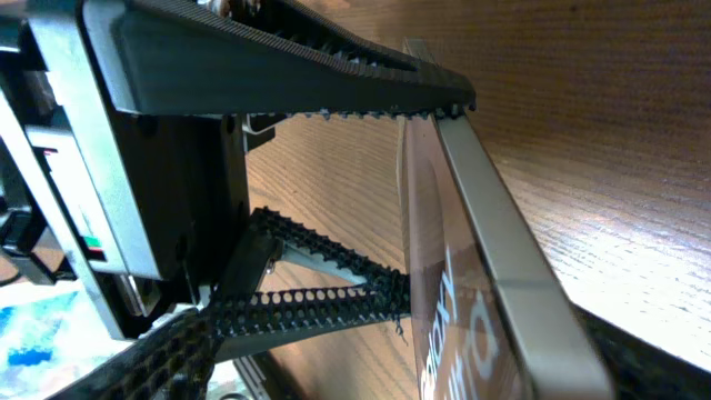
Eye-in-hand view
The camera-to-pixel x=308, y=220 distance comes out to 13 in.
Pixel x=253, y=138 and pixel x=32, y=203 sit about 4 in from each other.
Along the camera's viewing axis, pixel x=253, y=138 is 7 in out.
